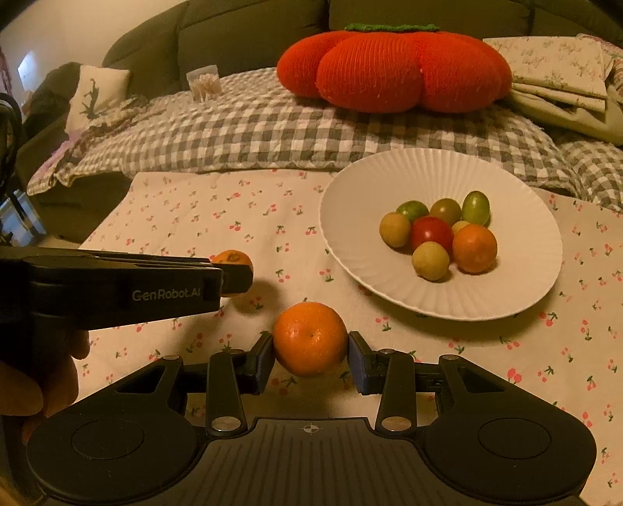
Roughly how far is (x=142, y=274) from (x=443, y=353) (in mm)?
177

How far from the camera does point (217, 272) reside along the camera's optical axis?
11.9 cm

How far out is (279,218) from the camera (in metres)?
0.292

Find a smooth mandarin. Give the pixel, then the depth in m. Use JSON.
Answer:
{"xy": [310, 339], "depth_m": 0.120}

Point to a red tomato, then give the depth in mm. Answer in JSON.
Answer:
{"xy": [431, 232], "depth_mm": 209}

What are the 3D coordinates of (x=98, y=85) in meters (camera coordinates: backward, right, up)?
(-0.785, -0.905, 0.777)

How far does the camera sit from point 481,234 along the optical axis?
0.607ft

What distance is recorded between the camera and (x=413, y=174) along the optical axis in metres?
0.276

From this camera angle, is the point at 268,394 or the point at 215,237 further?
the point at 215,237

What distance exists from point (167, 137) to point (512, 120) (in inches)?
21.65

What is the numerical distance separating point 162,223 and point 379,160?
0.270m

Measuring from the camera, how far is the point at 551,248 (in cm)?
17.3

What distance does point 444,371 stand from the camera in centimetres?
8.0

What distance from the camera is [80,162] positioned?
0.564 meters

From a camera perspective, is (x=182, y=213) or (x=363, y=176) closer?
(x=363, y=176)

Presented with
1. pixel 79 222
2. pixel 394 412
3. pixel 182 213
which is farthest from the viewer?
pixel 79 222

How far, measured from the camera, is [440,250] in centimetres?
19.0

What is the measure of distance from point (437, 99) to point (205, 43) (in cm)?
89.3

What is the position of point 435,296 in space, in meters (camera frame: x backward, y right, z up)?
(-0.178, 0.080, -0.018)
